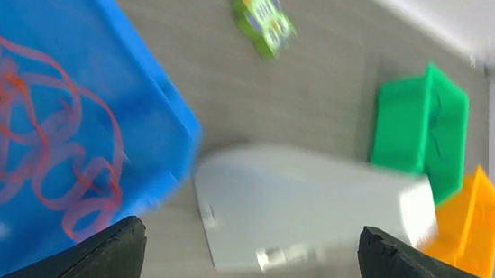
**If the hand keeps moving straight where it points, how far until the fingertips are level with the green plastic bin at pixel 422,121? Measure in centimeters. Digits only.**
29

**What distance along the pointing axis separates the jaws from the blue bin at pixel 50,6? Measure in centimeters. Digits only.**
15

